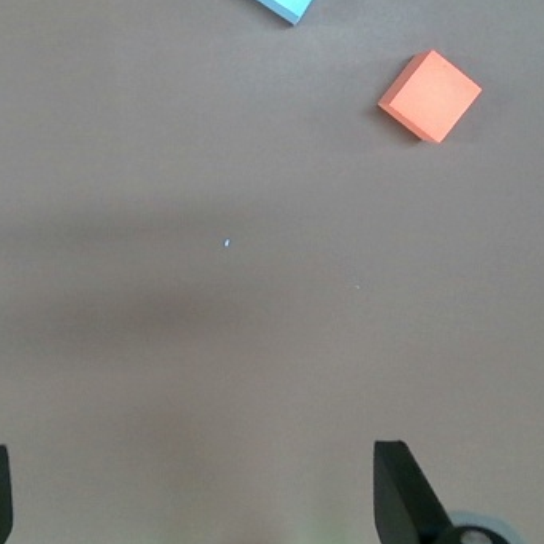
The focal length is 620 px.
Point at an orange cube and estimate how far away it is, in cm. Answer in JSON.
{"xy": [429, 94], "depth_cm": 55.9}
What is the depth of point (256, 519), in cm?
71.4
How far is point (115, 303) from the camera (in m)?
0.67
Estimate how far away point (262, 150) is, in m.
0.63
